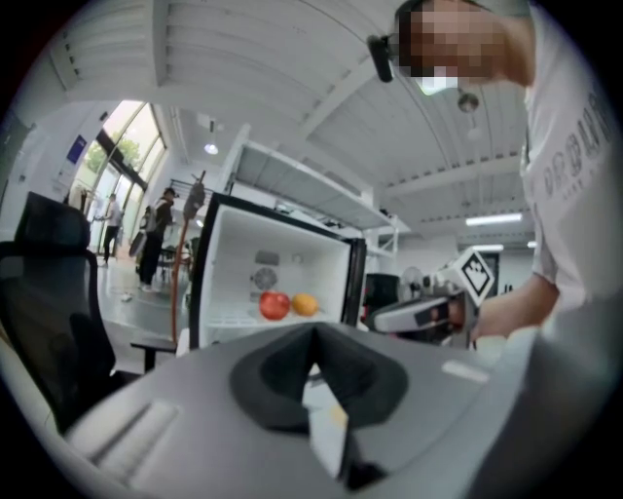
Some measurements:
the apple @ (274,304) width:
7.0 centimetres.
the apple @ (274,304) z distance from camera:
32.4 centimetres.
